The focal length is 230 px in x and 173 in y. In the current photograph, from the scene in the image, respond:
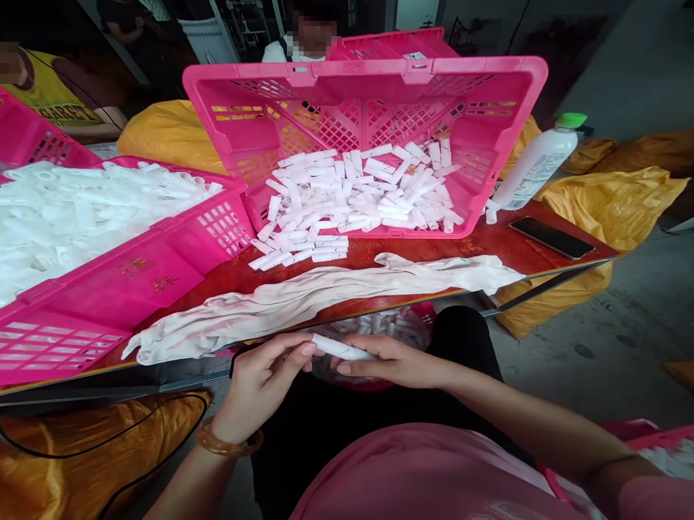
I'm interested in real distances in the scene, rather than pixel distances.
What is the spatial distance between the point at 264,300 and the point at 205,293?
140mm

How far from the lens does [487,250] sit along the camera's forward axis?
0.480 metres

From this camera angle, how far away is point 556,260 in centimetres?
45.2

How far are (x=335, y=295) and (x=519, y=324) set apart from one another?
1.004 m

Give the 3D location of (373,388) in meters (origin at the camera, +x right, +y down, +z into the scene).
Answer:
(0.063, 0.408, 0.533)

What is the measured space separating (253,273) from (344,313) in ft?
0.719

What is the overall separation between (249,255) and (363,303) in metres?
0.291

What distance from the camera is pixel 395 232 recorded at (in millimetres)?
509

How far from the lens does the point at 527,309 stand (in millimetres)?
877

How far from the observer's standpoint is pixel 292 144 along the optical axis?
0.529 metres

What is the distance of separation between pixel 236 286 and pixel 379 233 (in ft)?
1.090

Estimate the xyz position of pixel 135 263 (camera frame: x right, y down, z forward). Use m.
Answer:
(-0.297, 0.006, 0.339)

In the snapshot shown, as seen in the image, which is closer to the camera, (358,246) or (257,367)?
(257,367)

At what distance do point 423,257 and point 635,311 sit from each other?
1511 millimetres

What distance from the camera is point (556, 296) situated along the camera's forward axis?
2.662 feet

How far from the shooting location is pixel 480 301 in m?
1.059

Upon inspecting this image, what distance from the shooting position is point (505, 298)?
0.891 meters

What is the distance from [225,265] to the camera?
0.496 m

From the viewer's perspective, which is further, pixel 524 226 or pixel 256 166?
pixel 524 226

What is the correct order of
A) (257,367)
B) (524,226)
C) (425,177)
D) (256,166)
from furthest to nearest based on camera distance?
(524,226) > (425,177) > (256,166) > (257,367)

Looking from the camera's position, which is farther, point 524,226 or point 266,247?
point 524,226

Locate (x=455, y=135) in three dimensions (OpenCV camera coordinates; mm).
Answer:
(235, -356, 479)

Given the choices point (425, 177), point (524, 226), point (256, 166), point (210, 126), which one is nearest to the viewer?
point (210, 126)
